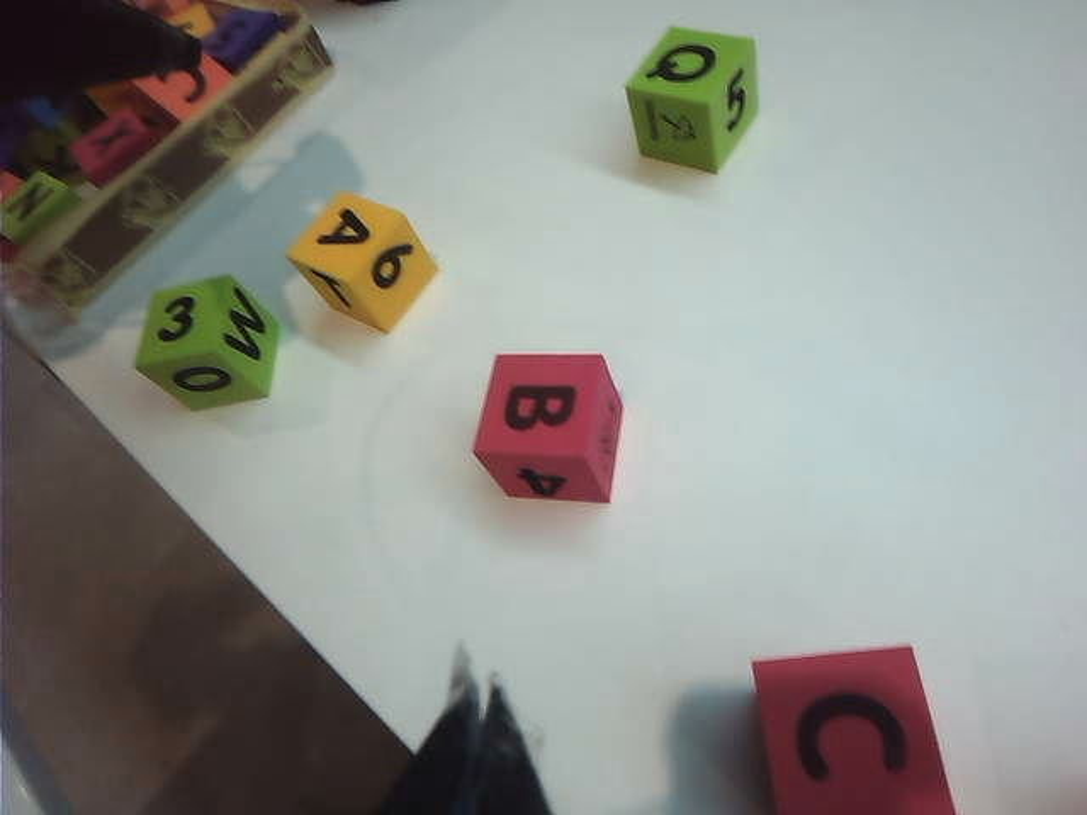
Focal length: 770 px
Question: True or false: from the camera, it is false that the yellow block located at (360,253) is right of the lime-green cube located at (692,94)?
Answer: true

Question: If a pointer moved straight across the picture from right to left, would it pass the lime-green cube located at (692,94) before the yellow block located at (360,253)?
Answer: yes

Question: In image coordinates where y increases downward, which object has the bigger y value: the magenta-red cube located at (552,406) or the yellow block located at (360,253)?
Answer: the magenta-red cube

